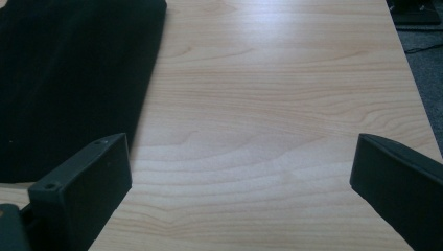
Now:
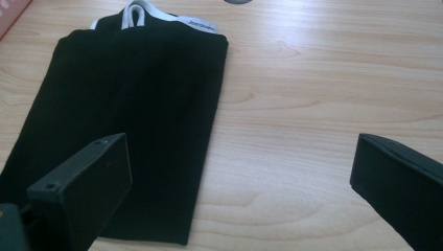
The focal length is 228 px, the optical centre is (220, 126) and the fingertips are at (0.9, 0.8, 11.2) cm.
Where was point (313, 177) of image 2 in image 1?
[246, 113]
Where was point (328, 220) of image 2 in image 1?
[258, 149]
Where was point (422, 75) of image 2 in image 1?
[349, 20]
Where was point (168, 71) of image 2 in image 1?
[104, 29]
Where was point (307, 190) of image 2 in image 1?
[240, 125]
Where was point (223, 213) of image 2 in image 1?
[158, 153]
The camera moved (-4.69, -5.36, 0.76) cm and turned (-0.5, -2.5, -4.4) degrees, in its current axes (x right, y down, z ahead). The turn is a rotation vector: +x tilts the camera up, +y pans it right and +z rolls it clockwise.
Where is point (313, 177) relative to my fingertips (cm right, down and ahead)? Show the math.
In image 1: (246, 113)
Lens distortion: small
Corrected for the turn = (246, 113) rotated by (0.5, 2.5, 4.4) degrees = (257, 113)
Disparity in y = 113 − 177 = -64 px
Pixels from centre = 113 − 126 = -13 px
Depth = (focal length × move down − pixels from centre × move ahead) / disparity = (228 × (-5.36) − (-13) × 0.76) / (-64) = (-1222.08 − (-9.88)) / (-64) = -1212.2 / (-64) = 18.9 cm
Right of the camera = (x − centre x) × depth / focal length = (313 − 220) × 18.9 / 228 = 7.7 cm
Down from the camera = (y − centre y) × depth / focal length = (177 − 126) × 18.9 / 228 = 4.2 cm
Offset = (right, down, depth) − fingertips = (7.7, 4.2, 18.9) − (0.9, 0.8, 11.2) = (6.8, 3.4, 7.7) cm
Would closing now pinch that exact spot? no
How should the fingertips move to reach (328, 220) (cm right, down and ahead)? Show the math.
In image 1: (258, 149)
Lens distortion: small
Corrected for the turn = (258, 149) rotated by (0.5, 2.5, 4.4) degrees = (266, 150)
Disparity in y = 150 − 220 = -70 px
Pixels from centre = 150 − 126 = 24 px
Depth = (focal length × move down − pixels from centre × move ahead) / disparity = (228 × (-5.36) − 24 × 0.76) / (-70) = (-1222.08 − 18.24) / (-70) = -1240.32 / (-70) = 17.7 cm
Right of the camera ≈ 8.5 cm
Down from the camera ≈ 7.4 cm
Offset = (right, down, depth) − fingertips = (8.5, 7.4, 17.7) − (0.9, 0.8, 11.2) = (7.6, 6.6, 6.5) cm
Would closing now pinch that exact spot? no
